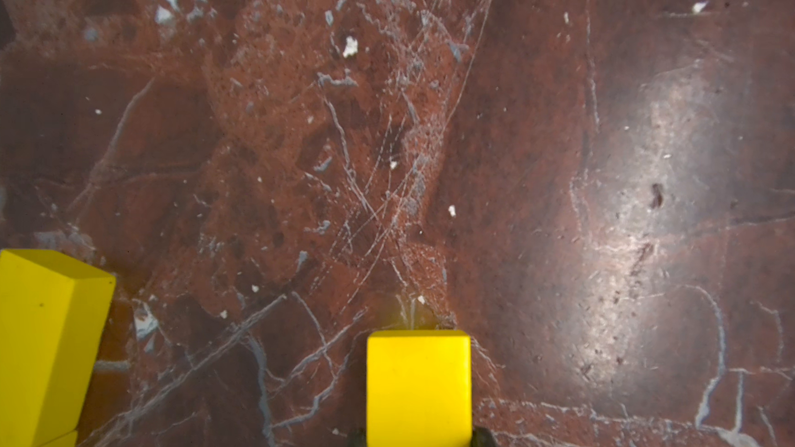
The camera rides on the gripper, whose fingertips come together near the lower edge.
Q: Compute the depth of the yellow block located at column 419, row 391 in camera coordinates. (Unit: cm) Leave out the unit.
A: 8.7
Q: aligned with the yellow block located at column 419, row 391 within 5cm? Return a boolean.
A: True
